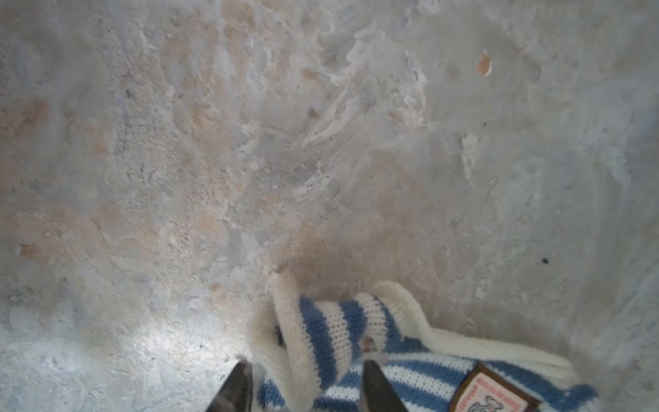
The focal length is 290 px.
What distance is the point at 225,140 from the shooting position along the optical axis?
0.138m

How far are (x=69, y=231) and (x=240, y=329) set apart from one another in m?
0.097

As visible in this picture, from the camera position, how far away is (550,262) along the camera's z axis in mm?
160

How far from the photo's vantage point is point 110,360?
133 millimetres

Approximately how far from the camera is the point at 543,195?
0.520 ft

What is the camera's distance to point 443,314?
6.10 inches

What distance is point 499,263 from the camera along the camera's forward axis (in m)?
0.157

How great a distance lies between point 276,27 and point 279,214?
0.279 ft

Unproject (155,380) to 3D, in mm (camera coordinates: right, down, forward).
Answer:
(-89, 83, 136)

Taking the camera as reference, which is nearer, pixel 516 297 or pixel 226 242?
pixel 226 242

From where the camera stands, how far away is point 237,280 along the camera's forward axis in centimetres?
14.0

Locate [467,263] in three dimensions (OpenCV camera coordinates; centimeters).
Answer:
(6.9, 2.8, 15.5)

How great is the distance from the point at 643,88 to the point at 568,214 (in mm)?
68

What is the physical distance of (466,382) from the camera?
0.146 meters

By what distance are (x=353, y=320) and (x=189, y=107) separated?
0.391 feet

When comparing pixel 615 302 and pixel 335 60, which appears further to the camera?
pixel 615 302

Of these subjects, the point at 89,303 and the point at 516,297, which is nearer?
the point at 89,303

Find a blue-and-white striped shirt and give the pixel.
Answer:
(393, 382)
